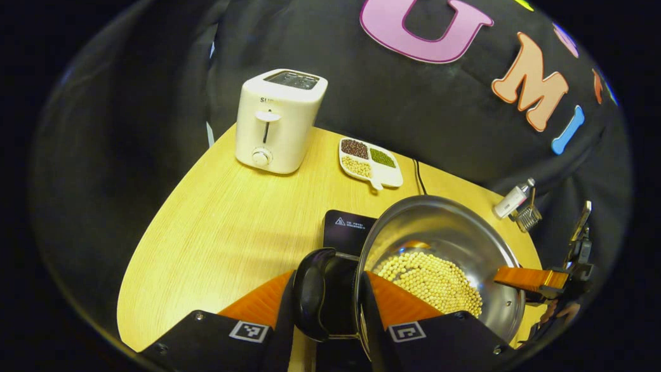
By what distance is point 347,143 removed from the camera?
462 mm

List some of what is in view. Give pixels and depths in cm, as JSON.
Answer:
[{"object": "wooden table", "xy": [221, 233], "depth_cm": 21.3}, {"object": "white toaster", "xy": [279, 122], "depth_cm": 24.9}, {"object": "black induction cooktop", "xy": [347, 232], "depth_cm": 22.7}, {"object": "steel pot", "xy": [450, 235], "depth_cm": 22.2}]

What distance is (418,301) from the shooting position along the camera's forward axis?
89 mm

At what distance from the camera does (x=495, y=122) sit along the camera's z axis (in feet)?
1.383

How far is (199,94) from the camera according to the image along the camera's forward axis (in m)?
0.413

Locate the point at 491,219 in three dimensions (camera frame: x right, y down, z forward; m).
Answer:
(0.502, 0.121, 0.479)

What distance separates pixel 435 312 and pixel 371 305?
1.38 inches

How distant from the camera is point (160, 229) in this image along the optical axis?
6.93 inches

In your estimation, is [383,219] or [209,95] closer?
[383,219]

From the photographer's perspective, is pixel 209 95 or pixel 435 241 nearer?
pixel 435 241

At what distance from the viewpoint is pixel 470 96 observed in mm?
387

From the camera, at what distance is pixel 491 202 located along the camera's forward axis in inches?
22.13

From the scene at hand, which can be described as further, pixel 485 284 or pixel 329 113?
pixel 329 113

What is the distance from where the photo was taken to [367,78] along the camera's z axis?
406 mm

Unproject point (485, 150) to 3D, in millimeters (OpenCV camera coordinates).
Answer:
(495, -130, 501)

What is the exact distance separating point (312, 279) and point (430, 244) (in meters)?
0.177

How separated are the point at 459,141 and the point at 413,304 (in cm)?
57.5

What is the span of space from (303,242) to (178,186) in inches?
7.82
